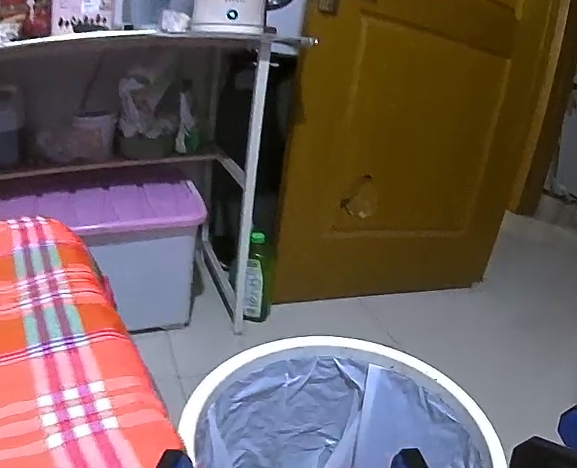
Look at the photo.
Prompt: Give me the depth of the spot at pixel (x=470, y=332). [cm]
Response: 132.3 cm

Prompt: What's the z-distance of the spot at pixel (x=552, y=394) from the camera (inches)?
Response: 43.1 in

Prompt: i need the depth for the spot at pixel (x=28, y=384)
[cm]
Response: 24.2 cm

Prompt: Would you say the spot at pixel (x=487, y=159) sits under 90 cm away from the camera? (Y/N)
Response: N

